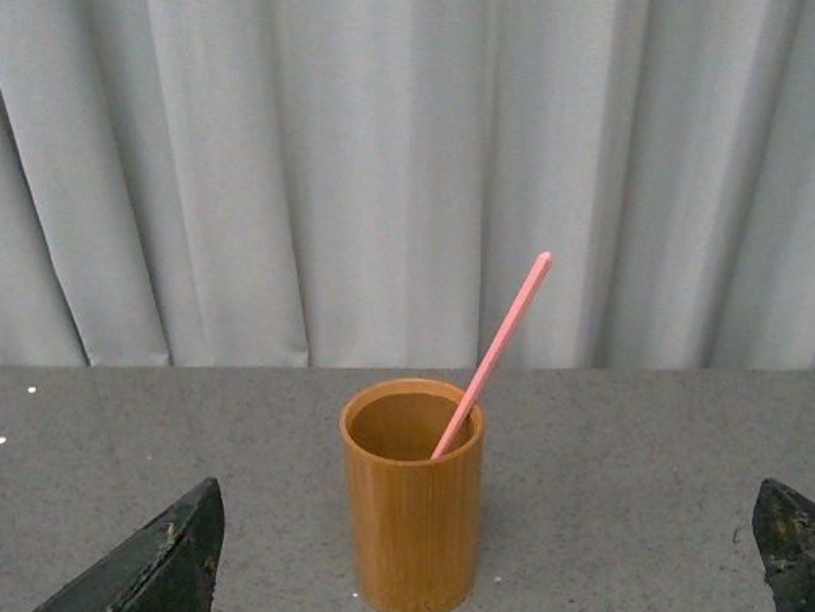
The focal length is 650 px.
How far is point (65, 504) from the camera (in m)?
0.49
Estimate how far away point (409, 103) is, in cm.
51.6
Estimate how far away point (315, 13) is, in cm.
51.3
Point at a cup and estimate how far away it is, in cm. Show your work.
Location: (413, 500)
Edges: (349, 499), (479, 499)
Size in pixels = 479 - 349 = 130 px
Real size ≈ 7.5 cm
Depth = focal length × real size / size in pixels = 650 × 7.5 / 130 = 37.5 cm
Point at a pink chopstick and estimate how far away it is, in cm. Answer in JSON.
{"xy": [528, 289], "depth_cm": 36.1}
